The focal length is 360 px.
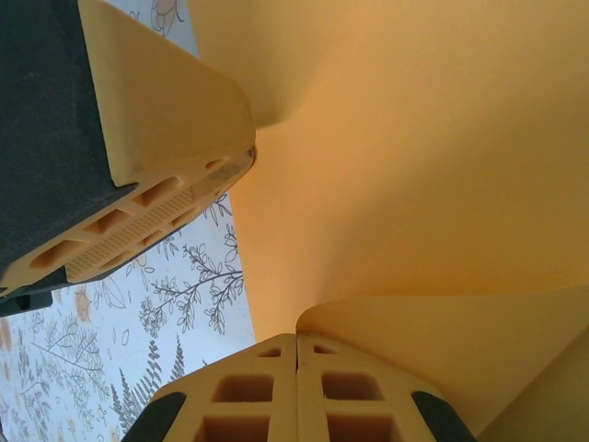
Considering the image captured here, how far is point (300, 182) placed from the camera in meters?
0.10

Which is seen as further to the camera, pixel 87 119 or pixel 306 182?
pixel 306 182

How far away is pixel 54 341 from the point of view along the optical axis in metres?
0.26

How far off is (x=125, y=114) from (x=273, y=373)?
5.5 cm

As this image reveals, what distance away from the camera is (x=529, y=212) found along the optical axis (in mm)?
64

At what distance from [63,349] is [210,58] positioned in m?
0.23

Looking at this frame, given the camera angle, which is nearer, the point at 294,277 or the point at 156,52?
the point at 156,52

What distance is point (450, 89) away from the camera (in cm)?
7.0

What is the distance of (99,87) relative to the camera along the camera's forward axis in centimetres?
6.1

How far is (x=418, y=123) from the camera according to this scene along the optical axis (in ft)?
0.24

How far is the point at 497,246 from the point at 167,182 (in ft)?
0.22

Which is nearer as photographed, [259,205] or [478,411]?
[478,411]

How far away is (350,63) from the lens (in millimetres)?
83

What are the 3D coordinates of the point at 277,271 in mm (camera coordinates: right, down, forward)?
(-5, 15, 106)

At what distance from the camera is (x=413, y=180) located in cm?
7.7

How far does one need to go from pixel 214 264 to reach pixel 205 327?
0.03 m

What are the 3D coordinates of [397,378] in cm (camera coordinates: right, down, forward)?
(1.9, 3.0, 6.8)

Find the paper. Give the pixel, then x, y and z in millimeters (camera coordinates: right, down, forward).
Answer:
[414, 166], at (25, -11, 76)
